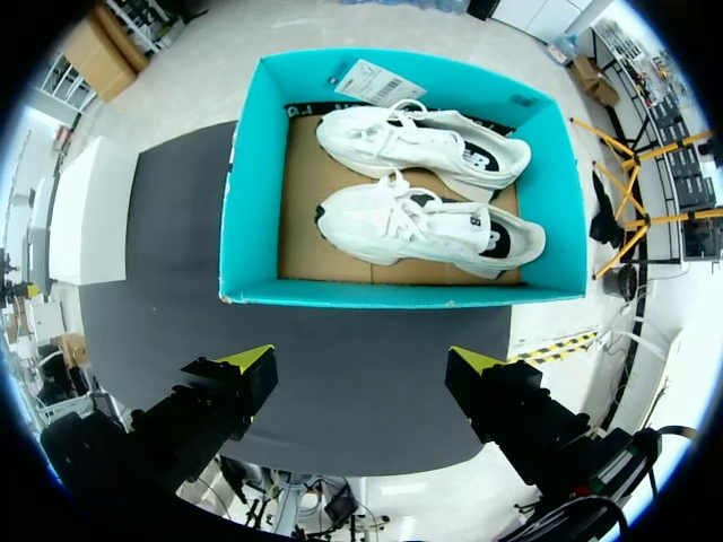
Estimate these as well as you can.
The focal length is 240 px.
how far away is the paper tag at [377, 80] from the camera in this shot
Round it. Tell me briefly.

Estimated at 24 centimetres.

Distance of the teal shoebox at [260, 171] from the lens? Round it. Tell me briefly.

The camera is 25 centimetres from the teal shoebox at [260, 171].

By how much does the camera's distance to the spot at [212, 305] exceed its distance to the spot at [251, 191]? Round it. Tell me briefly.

About 11 centimetres further away.

